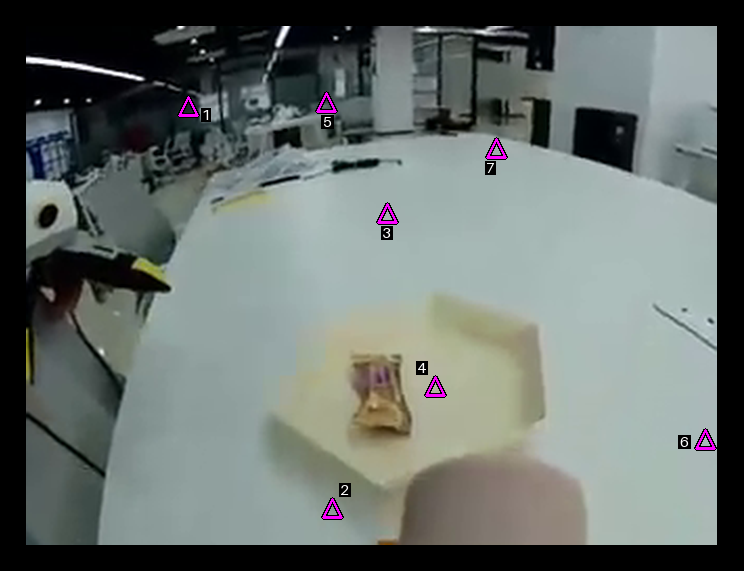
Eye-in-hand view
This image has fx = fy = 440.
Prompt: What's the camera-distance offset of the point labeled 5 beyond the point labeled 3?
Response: About 229.9 in

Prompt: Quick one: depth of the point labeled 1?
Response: About 259.8 in

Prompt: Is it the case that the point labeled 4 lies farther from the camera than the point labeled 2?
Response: Yes

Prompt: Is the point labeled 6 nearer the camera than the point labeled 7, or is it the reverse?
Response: The point labeled 6

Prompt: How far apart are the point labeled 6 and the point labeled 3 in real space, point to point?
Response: About 26.2 in

